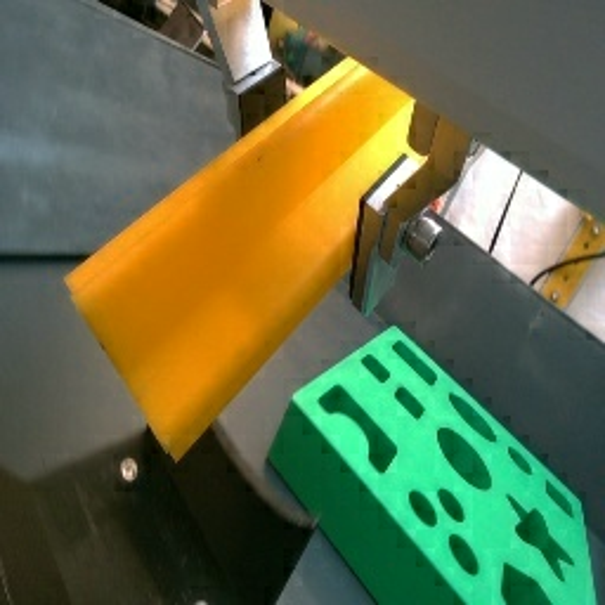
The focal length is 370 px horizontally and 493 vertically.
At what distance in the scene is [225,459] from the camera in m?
0.201

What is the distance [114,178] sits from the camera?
377 mm

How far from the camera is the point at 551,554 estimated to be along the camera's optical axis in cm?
30.1

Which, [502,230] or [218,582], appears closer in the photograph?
[218,582]

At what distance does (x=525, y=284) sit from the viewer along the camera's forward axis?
49.9 centimetres

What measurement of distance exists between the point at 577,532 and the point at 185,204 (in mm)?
399

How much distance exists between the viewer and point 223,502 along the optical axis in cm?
20.4

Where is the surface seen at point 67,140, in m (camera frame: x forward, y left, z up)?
(0.347, 0.217, 0.115)

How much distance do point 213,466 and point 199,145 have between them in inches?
14.10

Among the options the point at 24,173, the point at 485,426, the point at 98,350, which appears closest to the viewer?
the point at 98,350

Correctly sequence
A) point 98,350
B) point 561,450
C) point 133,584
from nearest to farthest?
point 133,584 < point 98,350 < point 561,450

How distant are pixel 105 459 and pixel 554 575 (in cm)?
32.0

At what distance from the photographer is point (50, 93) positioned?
342 mm

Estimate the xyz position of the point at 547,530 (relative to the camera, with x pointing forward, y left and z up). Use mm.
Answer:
(307, -212, -144)

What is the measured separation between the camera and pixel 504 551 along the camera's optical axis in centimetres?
26.1

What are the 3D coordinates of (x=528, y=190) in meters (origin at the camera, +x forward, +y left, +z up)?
(0.576, -0.366, 0.133)

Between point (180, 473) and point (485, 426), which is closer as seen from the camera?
point (180, 473)

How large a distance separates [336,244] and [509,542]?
0.851 ft

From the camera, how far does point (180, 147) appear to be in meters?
0.452

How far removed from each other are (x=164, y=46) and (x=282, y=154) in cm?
42.5

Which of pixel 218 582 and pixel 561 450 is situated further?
pixel 561 450

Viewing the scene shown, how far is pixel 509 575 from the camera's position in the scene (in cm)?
25.8

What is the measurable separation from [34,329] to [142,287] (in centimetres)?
23.0
